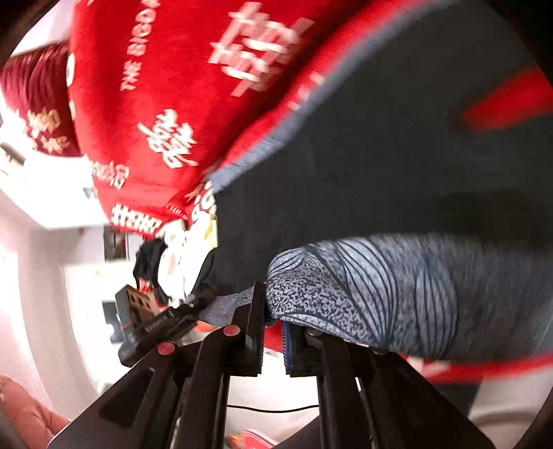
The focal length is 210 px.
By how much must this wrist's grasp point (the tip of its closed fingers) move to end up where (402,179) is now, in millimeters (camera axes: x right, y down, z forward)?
(110, -83, 23)

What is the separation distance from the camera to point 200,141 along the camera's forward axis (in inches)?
18.81

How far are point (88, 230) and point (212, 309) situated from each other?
13.546 ft

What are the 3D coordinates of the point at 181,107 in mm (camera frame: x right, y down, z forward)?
(-197, -277, 373)

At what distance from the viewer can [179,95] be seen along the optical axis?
34.1 cm

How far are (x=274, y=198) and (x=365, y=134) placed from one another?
17.5 cm

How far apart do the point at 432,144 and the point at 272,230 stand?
0.248 m

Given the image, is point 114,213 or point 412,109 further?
point 114,213

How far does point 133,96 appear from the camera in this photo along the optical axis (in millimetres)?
338

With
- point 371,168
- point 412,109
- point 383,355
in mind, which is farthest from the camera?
point 371,168

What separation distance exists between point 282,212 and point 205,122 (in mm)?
295

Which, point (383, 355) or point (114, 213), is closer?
point (383, 355)

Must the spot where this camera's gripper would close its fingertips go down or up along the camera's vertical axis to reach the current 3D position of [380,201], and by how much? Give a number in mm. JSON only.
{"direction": "up", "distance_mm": 67}

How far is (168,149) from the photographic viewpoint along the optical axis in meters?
0.521

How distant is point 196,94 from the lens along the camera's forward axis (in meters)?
0.340

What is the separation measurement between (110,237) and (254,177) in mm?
3823

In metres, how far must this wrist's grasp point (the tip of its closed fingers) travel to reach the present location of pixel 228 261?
0.315

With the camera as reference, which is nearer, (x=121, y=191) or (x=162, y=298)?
(x=121, y=191)

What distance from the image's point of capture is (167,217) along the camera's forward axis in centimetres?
104.5

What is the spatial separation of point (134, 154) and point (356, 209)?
0.669m

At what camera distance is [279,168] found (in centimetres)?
31.6

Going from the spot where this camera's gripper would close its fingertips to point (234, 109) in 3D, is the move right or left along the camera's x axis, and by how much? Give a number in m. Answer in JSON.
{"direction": "left", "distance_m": 0.075}

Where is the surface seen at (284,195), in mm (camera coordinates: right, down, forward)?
(18, -57, 304)

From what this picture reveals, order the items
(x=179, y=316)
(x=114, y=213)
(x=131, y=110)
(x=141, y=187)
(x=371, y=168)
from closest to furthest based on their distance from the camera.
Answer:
(x=371, y=168)
(x=179, y=316)
(x=131, y=110)
(x=141, y=187)
(x=114, y=213)

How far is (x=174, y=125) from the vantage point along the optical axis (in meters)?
0.429

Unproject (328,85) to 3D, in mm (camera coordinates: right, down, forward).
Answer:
(75, -194, 220)

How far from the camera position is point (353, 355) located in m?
0.066
